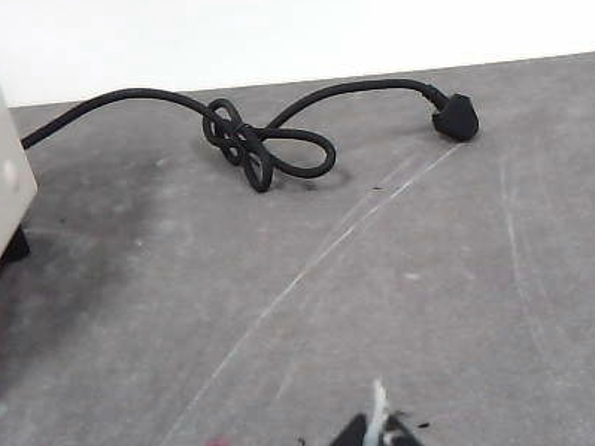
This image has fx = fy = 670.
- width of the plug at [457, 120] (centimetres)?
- 3.4 cm
